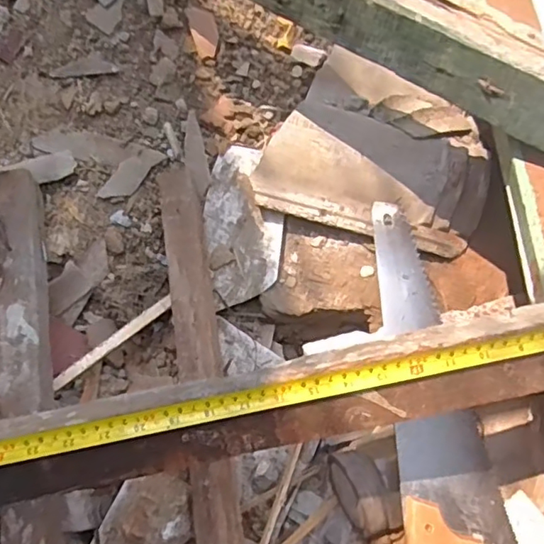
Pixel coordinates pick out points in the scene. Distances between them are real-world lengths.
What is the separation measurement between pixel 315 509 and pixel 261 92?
1.719 feet

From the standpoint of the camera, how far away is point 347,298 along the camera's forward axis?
2.297 feet

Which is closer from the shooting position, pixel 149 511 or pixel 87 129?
pixel 149 511

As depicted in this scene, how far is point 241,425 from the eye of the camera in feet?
1.321

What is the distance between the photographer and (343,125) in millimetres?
701

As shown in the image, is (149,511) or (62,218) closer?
(149,511)

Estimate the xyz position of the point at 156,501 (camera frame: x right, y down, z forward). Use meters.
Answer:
(-0.121, 0.239, 0.566)

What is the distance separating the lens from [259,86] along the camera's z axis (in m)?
0.746

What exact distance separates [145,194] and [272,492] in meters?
0.393

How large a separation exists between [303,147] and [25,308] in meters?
0.365

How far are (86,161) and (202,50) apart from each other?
0.211m

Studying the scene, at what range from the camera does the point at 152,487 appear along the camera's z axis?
57.9 centimetres

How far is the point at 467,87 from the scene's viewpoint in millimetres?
527

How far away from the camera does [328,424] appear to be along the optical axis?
1.343 feet

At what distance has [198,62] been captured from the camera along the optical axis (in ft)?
2.443

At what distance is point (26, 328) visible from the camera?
563mm

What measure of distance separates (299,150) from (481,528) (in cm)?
45.7

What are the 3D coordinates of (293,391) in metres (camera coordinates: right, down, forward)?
(0.016, 0.086, 0.398)

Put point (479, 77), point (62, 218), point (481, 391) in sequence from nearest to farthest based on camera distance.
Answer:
point (481, 391) → point (479, 77) → point (62, 218)

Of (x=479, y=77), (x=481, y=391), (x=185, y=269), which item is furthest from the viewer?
(x=185, y=269)

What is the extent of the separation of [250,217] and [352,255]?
0.136m

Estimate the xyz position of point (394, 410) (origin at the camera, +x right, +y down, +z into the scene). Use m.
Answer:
(0.091, 0.103, 0.413)
